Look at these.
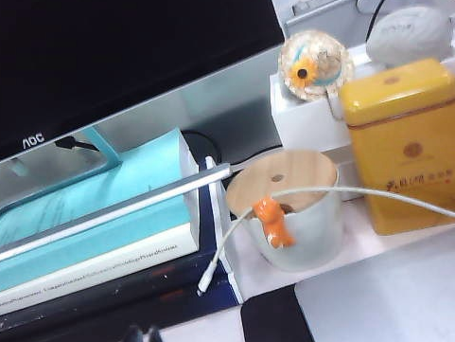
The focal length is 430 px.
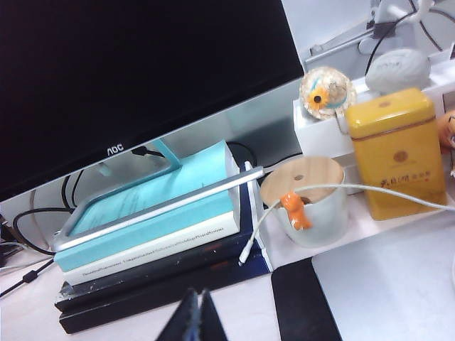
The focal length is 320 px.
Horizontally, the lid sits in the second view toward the right.
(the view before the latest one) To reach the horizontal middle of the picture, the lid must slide left.
